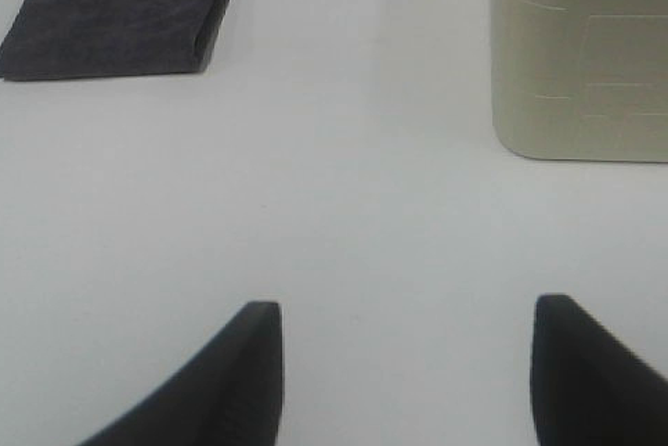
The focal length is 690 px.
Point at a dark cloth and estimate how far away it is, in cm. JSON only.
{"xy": [115, 6], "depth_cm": 55.6}
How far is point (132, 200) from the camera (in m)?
0.452
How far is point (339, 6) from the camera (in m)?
0.575
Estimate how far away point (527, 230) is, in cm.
42.8
